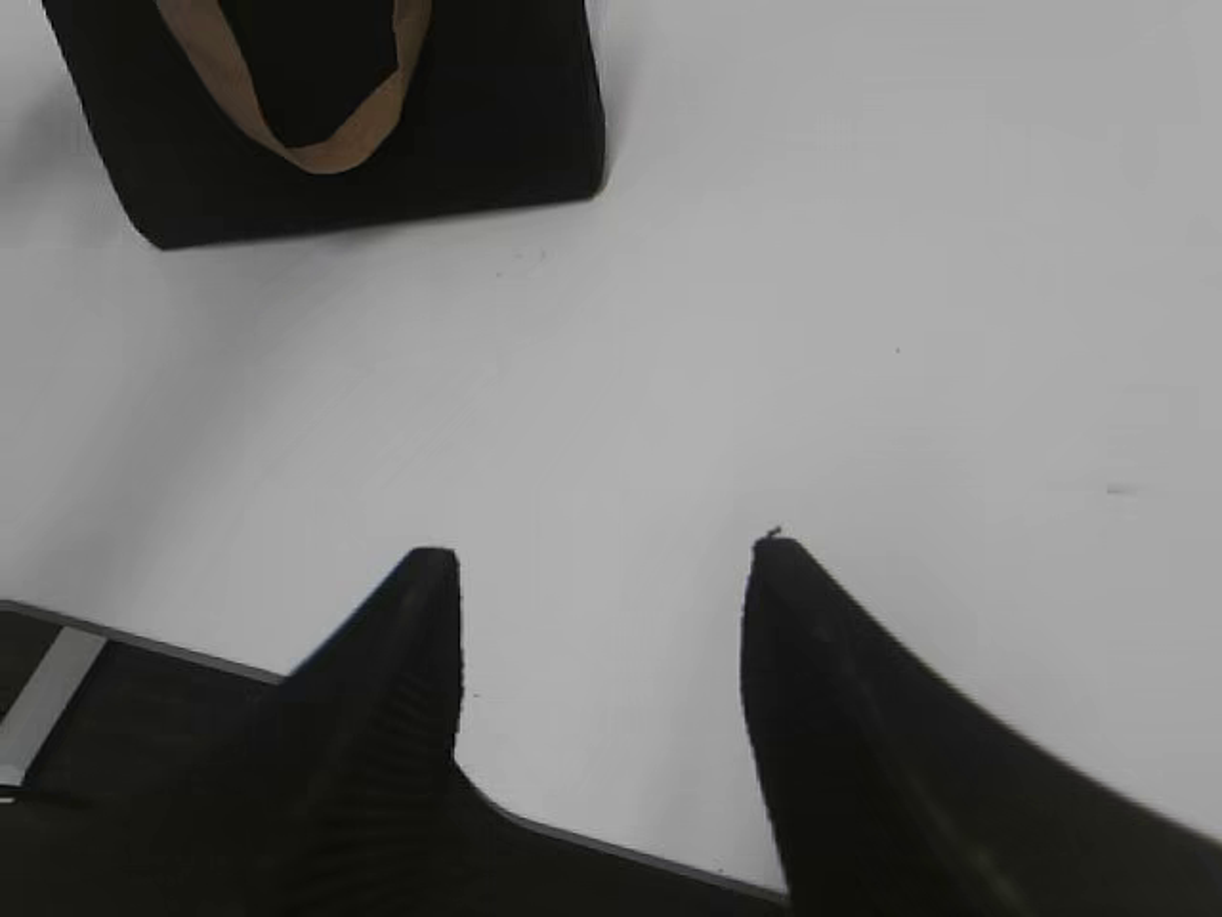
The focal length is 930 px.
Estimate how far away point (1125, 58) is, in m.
0.42
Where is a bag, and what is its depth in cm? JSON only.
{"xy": [478, 96], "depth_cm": 39.7}
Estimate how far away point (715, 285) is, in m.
0.38
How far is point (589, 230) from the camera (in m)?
0.41
